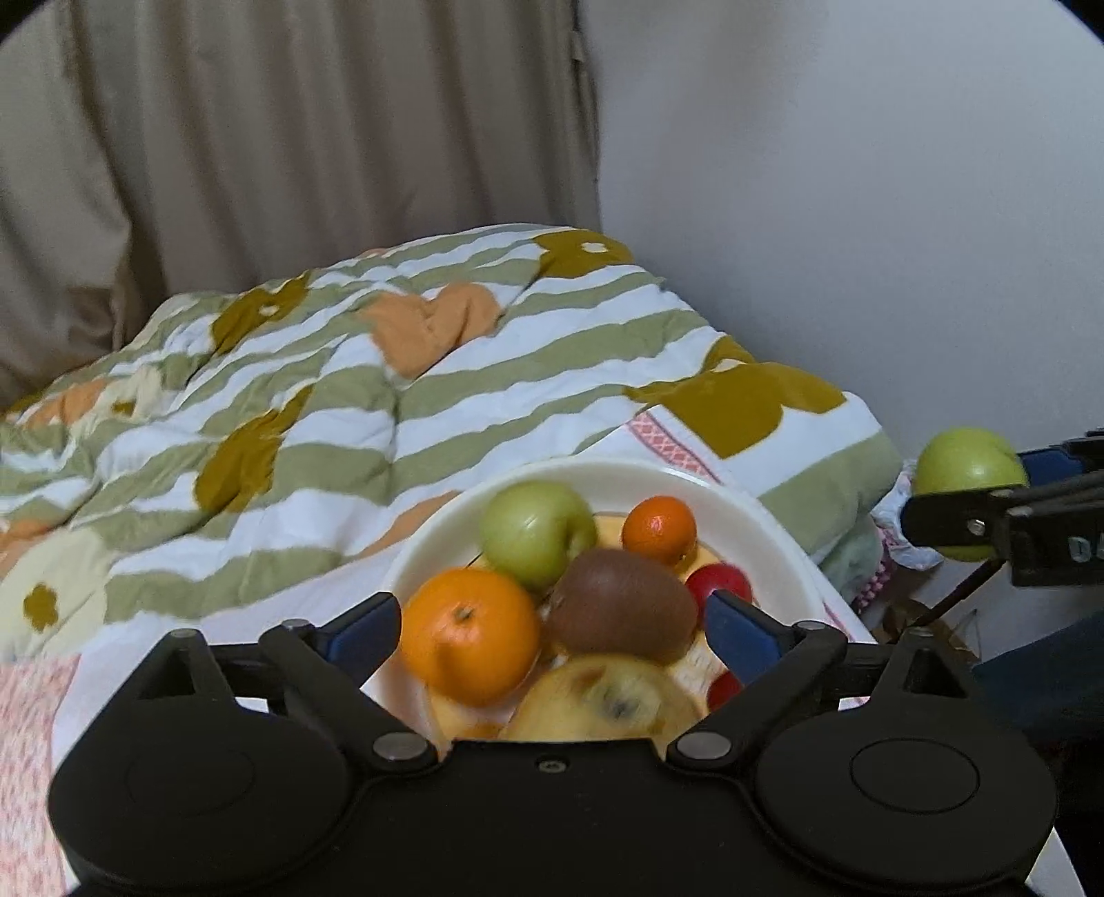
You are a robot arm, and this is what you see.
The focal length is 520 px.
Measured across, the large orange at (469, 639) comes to 5.5 cm.
